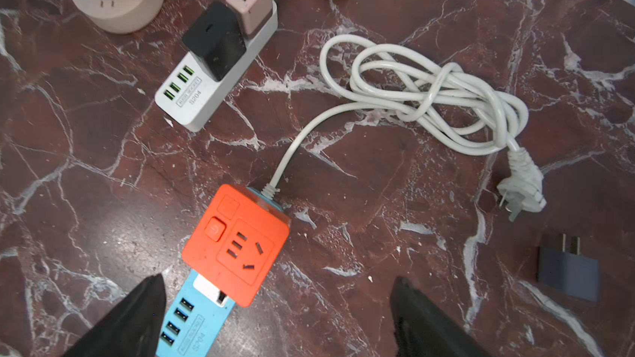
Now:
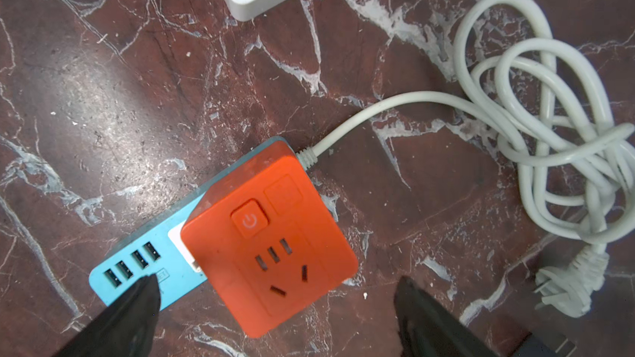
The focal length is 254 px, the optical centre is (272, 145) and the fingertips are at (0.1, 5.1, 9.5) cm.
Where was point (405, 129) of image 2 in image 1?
[329, 140]
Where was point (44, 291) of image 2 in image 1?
out of view
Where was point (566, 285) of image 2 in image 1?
[513, 187]
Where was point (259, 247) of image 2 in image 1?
[226, 244]
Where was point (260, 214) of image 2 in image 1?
[219, 223]
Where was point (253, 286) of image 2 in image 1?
[233, 271]
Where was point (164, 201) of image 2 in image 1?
[188, 269]
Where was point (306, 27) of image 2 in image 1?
[236, 115]
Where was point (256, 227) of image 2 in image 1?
[219, 231]
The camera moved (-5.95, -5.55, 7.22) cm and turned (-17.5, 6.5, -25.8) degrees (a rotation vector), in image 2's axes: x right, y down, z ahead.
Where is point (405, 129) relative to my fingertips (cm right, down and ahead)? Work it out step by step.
Same point in image 1: (329, 140)
Lens distortion: small
With the camera's turn undone = (329, 140) rotated by (17.5, -6.5, 25.8) degrees = (316, 83)
Shift in x = 316 - 405 = -89 px
Pixels from centre = 316 - 272 = 44 px
Depth = (focal length * move right - pixels from centre * move ahead) / shift = (254 * (-5.95) - 44 * 7.22) / (-89) = (-1511.3 - 317.68) / (-89) = -1828.98 / (-89) = 20.6 cm
Right of the camera = (x - centre x) * depth / focal length = (405 - 272) * 20.6 / 254 = 10.8 cm
Down from the camera = (y - centre y) * depth / focal length = (129 - 145) * 20.6 / 254 = -1.3 cm
From the fingertips = (right, down, depth) - fingertips = (10.8, -1.3, 20.6) - (0.1, 5.1, 9.5) = (10.7, -6.4, 11.1) cm
If I closed now, would that point be between the fingertips? no
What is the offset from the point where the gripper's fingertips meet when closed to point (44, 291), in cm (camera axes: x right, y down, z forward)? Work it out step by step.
Same point in image 1: out of view, so can't triangulate
Depth by eye ~ 19.9 cm
Right of the camera ~ -18.0 cm
Down from the camera ~ 10.8 cm
From the fingertips = (right, down, depth) - fingertips = (-18.0, 10.8, 19.9) - (0.1, 5.1, 9.5) = (-18.1, 5.7, 10.4) cm
If I closed now, would that point be between the fingertips? no
